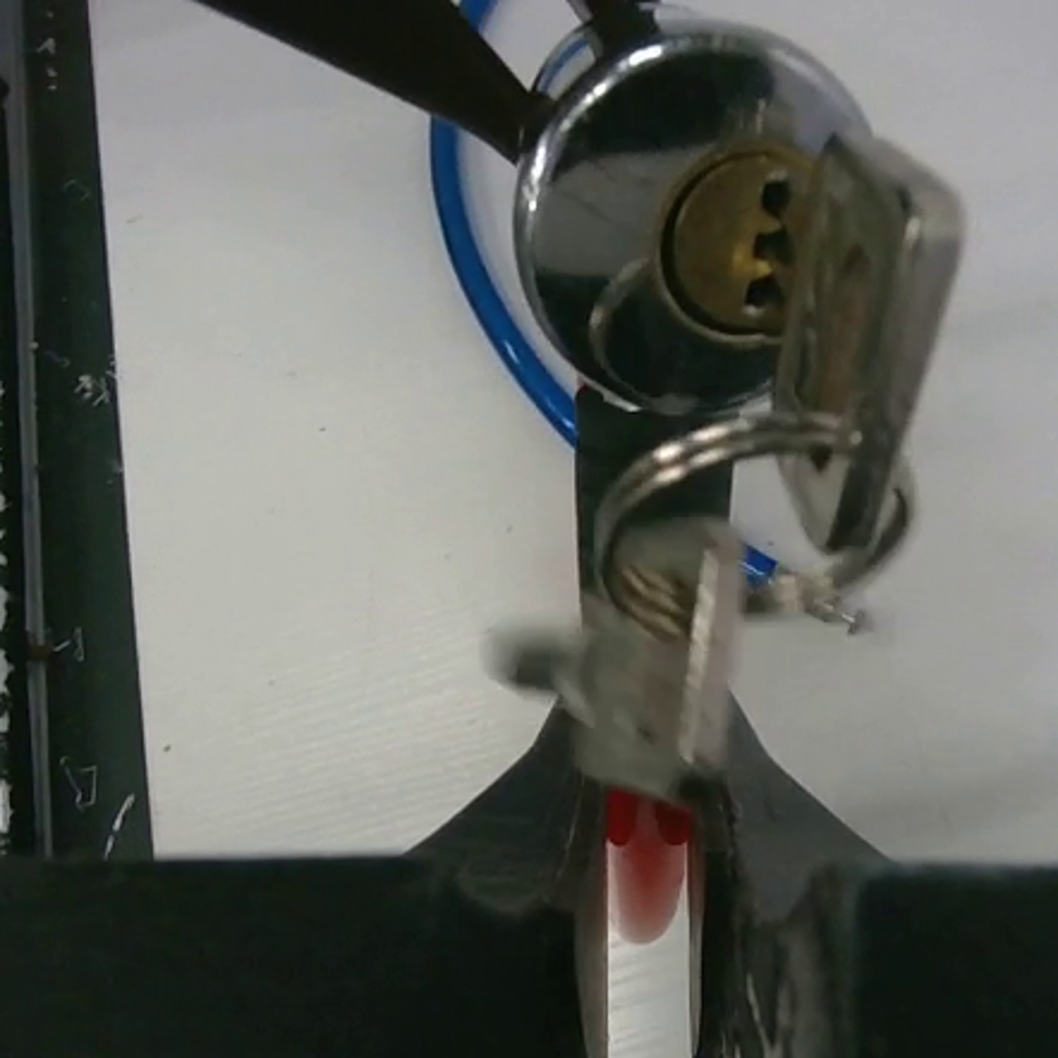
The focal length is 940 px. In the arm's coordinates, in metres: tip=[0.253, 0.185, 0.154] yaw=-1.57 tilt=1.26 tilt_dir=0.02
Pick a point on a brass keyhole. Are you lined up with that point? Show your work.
Brass keyhole: pixel (733, 221)
Where the gripper would land if it went straight down: (681, 830)
Gap right in the image ≈ 0.011 m
Gap up in the image ≈ 0.031 m
Image right, in the arm's axes = (cos(yaw), sin(yaw)) = (cos(-1.57), sin(-1.57)) = (0.001, -1.000)
Image up, in the arm's axes = (-sin(yaw), cos(yaw)) = (1.000, 0.001)
Move = gap right × image right + gap up × image up = 0.011 × (0.001, -1.000) + 0.031 × (1.000, 0.001) = (0.031, -0.011) m
Goal = tip + move = (0.253, 0.185) + (0.031, -0.011) = (0.284, 0.174) m
Distance to move = √(0.031² + (-0.011)²) = 0.033 m
Lined up (within 0.02 m)? 0.033 ≥ 0.02, so no
